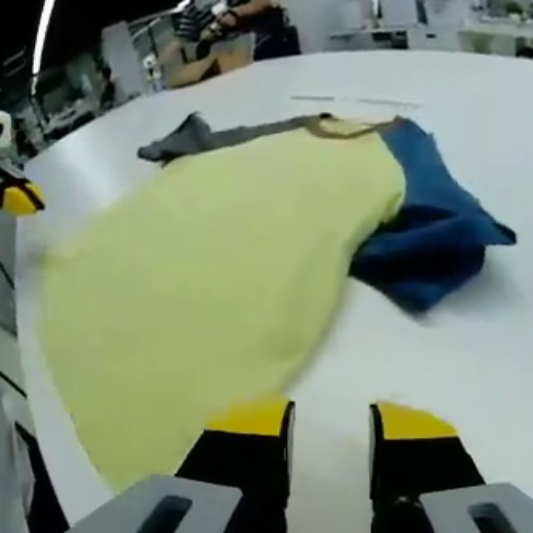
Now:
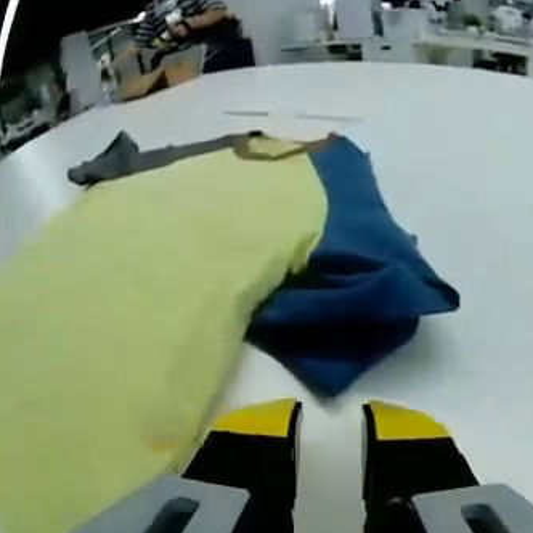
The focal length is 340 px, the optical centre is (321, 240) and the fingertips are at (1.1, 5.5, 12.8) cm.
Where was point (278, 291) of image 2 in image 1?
[374, 236]
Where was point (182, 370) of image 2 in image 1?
[290, 305]
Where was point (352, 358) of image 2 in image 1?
[438, 281]
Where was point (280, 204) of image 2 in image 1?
[361, 173]
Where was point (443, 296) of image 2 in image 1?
[504, 233]
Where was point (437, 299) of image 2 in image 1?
[500, 235]
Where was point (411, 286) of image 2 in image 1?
[480, 226]
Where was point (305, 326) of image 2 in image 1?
[399, 262]
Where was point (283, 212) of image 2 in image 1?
[365, 179]
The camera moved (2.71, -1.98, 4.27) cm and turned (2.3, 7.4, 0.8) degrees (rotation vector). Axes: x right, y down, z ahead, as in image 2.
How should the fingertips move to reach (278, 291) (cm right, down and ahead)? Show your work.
In image 1: (374, 236)
Lens distortion: small
Corrected for the turn = (374, 236) rotated by (-2.3, -7.4, -0.8) degrees = (330, 249)
Parallax in x = 330 − 278 = 52 px
Pixels from centre = 330 − 321 = 9 px
Depth = (focal length × move right − pixels from centre × move ahead) ÷ parallax = (340 × 2.71 − 9 × 4.27) ÷ 52 = (921.4 − 38.43) ÷ 52 = 882.97 ÷ 52 = 17.0 cm
Right of the camera = (x − centre x) × depth ÷ focal length = (278 − 321) × 17.0 ÷ 340 = -2.1 cm
Down from the camera = (y − centre y) × depth ÷ focal length = (291 − 240) × 17.0 ÷ 340 = 2.5 cm
Offset = (right, down, depth) − fingertips = (-2.1, 2.5, 17.0) − (1.1, 5.5, 12.8) = (-3.2, -3.0, 4.2) cm
Would the fingertips close on that exact spot? no
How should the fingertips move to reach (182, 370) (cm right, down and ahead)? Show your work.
In image 1: (290, 305)
Lens distortion: too large to triangulate
Depth by eye ≈ 13.4 cm
Right of the camera ≈ -6.2 cm
Down from the camera ≈ 5.8 cm
Offset = (right, down, depth) − fingertips = (-6.2, 5.8, 13.4) − (1.1, 5.5, 12.8) = (-7.3, 0.3, 0.6) cm
Would the fingertips close on that exact spot? no
